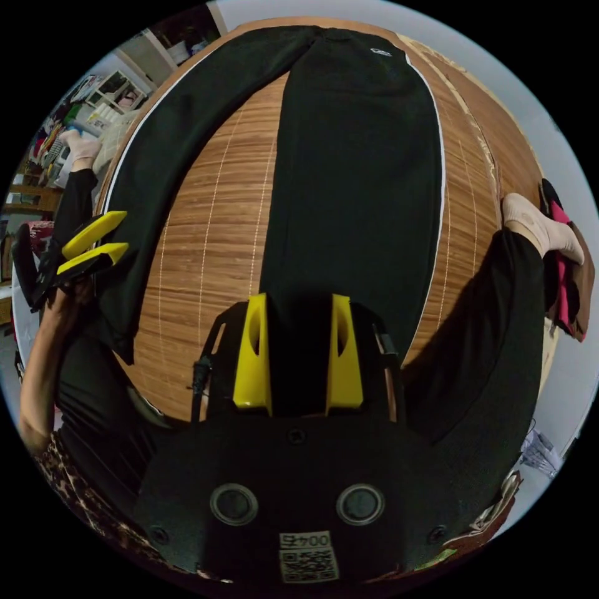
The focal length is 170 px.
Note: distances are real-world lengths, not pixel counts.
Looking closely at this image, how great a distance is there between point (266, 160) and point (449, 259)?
0.272m

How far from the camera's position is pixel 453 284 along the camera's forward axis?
0.185m

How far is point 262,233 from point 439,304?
0.797ft

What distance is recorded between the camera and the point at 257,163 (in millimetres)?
171

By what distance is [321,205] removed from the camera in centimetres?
16.8

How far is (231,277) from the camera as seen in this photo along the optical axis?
7.50 inches

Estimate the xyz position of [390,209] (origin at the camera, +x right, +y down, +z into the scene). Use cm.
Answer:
(10.3, -10.5, 16.6)

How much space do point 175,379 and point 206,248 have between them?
206 millimetres

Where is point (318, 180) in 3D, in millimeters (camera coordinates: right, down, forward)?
(20, -135, 164)

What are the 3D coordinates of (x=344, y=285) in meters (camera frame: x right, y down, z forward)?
(0.046, -0.018, 0.178)

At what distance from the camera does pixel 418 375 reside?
202 mm

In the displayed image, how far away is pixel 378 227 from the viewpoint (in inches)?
6.67

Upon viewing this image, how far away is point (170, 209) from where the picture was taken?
0.179 m

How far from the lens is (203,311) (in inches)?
7.73

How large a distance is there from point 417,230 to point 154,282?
1.149 feet

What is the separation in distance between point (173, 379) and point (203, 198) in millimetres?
268

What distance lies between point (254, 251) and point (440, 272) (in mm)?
236

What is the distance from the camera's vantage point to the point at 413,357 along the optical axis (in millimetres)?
198
